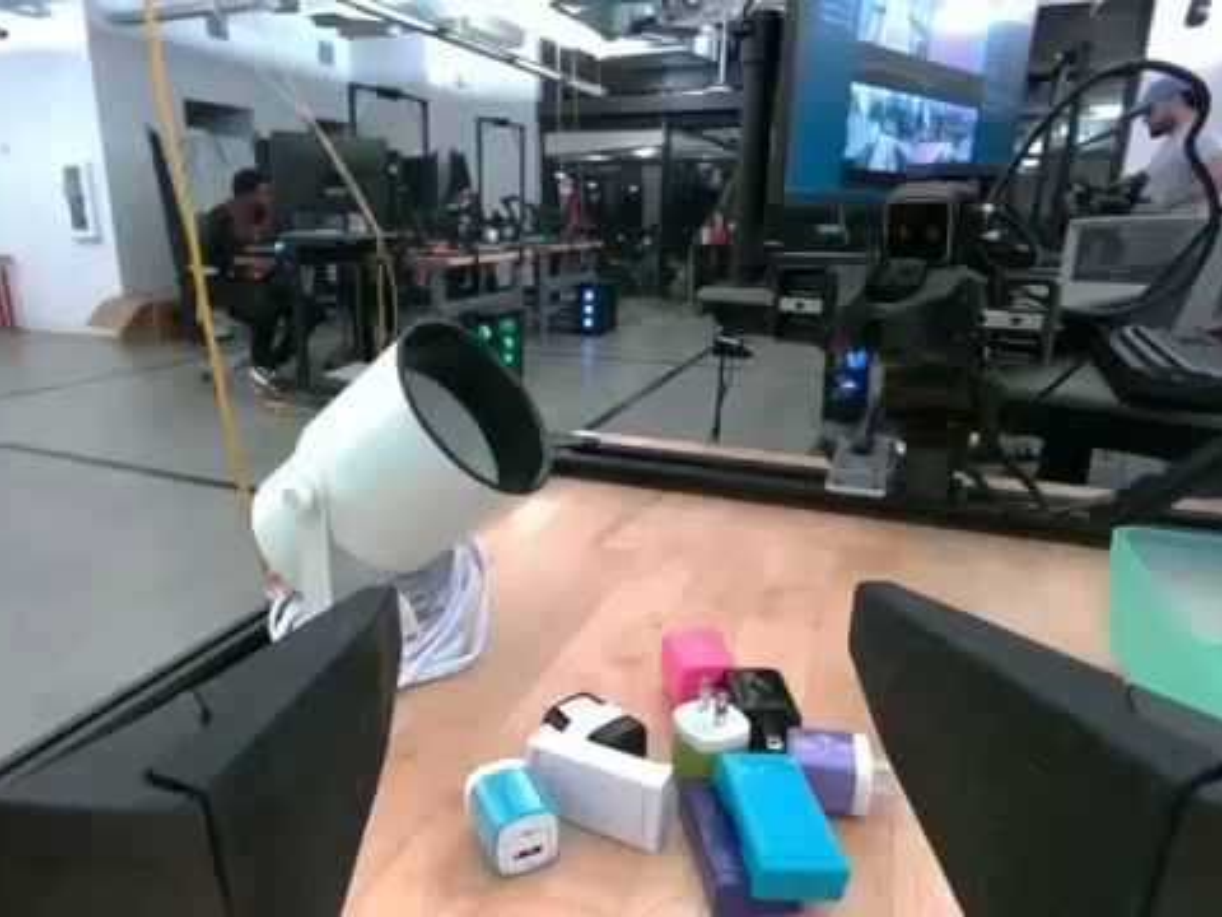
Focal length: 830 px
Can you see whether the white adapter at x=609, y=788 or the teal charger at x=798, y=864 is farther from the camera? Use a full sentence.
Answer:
Depth comparison of the white adapter at x=609, y=788 and the teal charger at x=798, y=864: the farther is the white adapter.
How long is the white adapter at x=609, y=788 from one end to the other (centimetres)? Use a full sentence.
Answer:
The longest side of the white adapter at x=609, y=788 is approximately 6.4 cm.
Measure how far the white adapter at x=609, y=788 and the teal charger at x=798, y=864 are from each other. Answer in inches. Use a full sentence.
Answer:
As the crow flies, the white adapter at x=609, y=788 to the teal charger at x=798, y=864 is 3.2 in.
